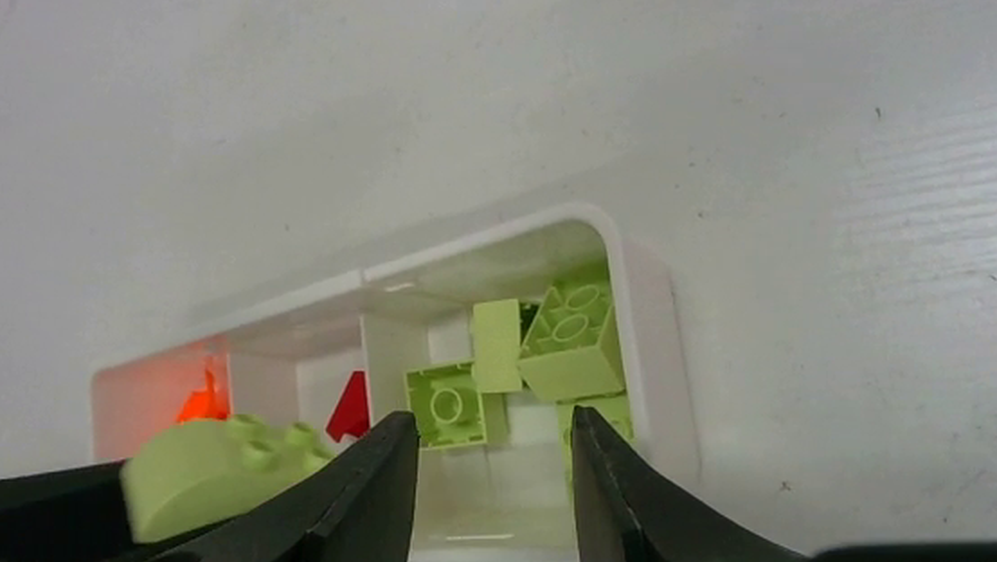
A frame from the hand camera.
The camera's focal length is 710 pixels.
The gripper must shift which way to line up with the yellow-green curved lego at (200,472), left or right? left
